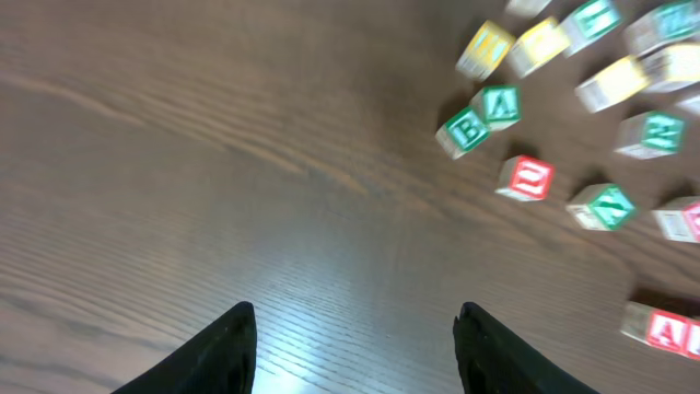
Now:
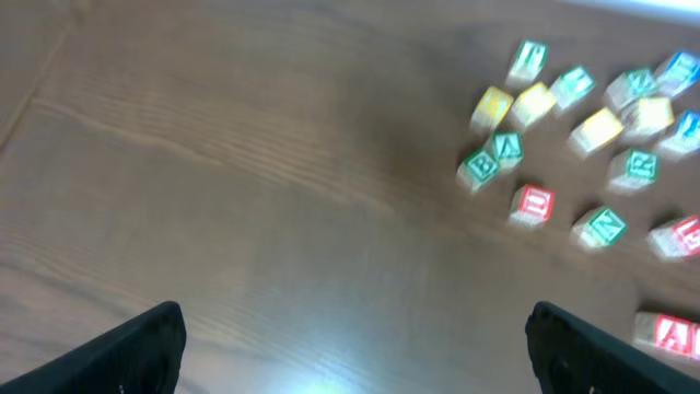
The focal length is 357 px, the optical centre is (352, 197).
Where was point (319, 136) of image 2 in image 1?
[263, 85]
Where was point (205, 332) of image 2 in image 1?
[129, 327]
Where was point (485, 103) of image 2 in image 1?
[477, 45]
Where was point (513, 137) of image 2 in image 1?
[509, 93]
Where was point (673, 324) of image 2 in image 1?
[667, 319]
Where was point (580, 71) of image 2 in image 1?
[602, 4]
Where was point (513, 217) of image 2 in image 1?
[500, 193]
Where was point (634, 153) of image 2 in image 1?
[656, 118]
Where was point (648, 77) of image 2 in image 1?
[686, 15]
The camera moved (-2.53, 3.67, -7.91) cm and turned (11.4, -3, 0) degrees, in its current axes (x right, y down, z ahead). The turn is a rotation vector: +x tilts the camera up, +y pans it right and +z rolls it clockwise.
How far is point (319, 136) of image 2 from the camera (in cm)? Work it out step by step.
In image 1: (263, 85)
Lens distortion: small
Corrected for the turn = (263, 85) rotated by (-11.4, 3, 0) degrees = (286, 160)
Disparity in x = 286 − 319 = -33 px
Pixels from centre = 286 − 352 = -66 px
Depth = (focal length × move right − pixels from centre × move ahead) / disparity = (357 × (-2.53) − (-66) × (-7.91)) / (-33) = (-903.21 − 522.06) / (-33) = -1425.27 / (-33) = 43.2 cm
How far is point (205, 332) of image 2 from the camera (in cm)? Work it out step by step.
In image 1: (129, 327)
Lens distortion: small
Corrected for the turn = (129, 327) rotated by (-11.4, 3, 0) degrees = (134, 409)
Disparity in y = 409 − 332 = 77 px
Pixels from centre = 409 − 197 = 212 px
Depth = (focal length × move down − pixels from centre × move ahead) / disparity = (357 × 3.67 − 212 × (-7.91)) / 77 = (1310.19 − (-1676.92)) / 77 = 2987.11 / 77 = 38.8 cm
